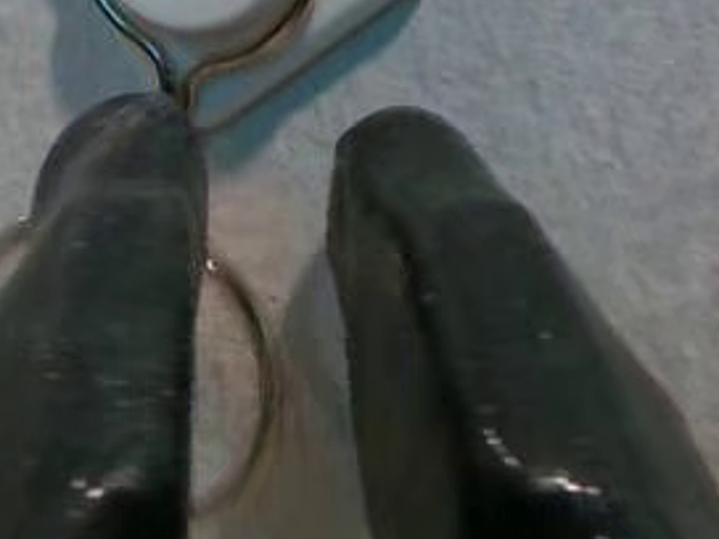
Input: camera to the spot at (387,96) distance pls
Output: 108 millimetres.
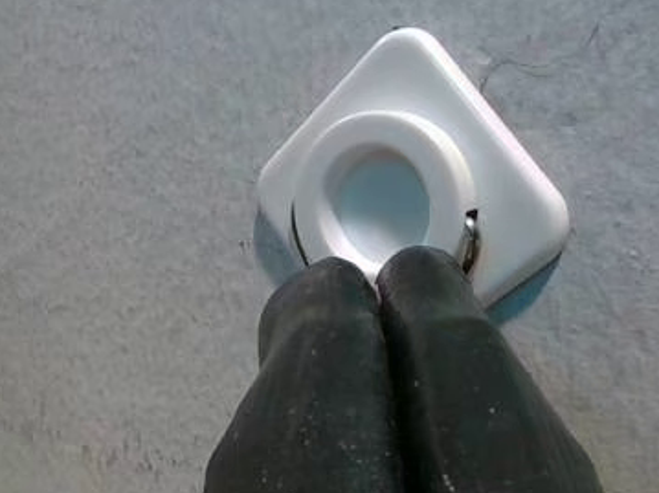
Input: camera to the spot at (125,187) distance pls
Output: 152 millimetres.
